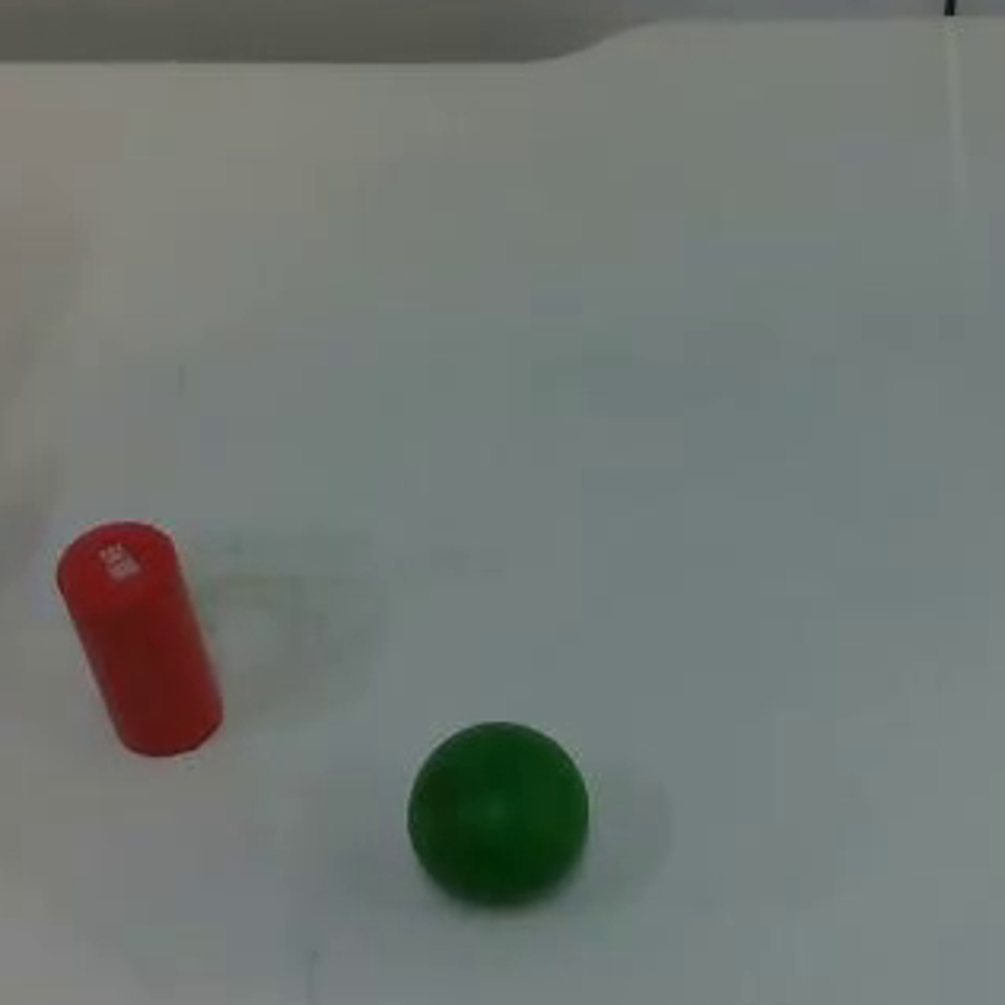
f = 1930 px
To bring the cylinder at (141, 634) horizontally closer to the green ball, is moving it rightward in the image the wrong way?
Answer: no
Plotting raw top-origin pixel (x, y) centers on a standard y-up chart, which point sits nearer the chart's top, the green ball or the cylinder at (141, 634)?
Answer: the green ball
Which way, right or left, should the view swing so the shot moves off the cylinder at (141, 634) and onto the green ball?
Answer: right
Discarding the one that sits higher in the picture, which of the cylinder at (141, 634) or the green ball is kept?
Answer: the green ball
